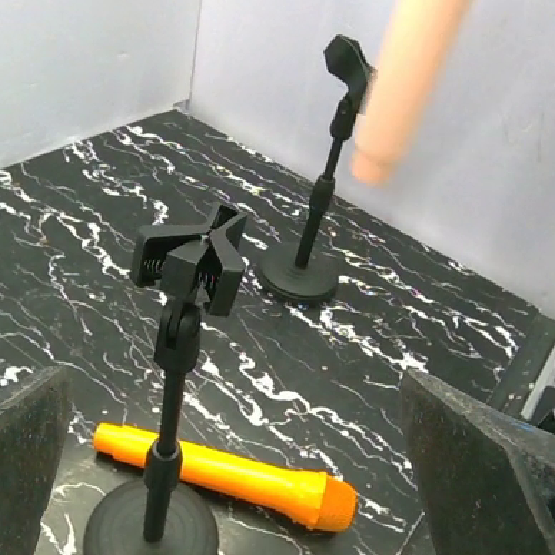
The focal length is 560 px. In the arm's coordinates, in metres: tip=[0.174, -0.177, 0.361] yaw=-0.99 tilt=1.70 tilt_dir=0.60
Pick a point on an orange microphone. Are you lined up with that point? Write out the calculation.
Orange microphone: pixel (313, 498)
Going straight down, the gripper lands: below the image
Error right in the image ≈ 0.120 m
Error up in the image ≈ 0.140 m
Image right, in the arm's axes = (cos(yaw), sin(yaw)) = (cos(-0.99), sin(-0.99)) = (0.549, -0.836)
Image up, in the arm's axes = (-sin(yaw), cos(yaw)) = (0.836, 0.549)
Move = error right · image right + error up · image up = 0.120 · (0.549, -0.836) + 0.140 · (0.836, 0.549) = (0.183, -0.023) m
Target = tip + move = (0.174, -0.177) + (0.183, -0.023) = (0.357, -0.200) m
Length of the move = √(0.183² + (-0.023)²) = 0.184 m
Lined up (within 0.02 m)? 0.184 ≥ 0.02, so no
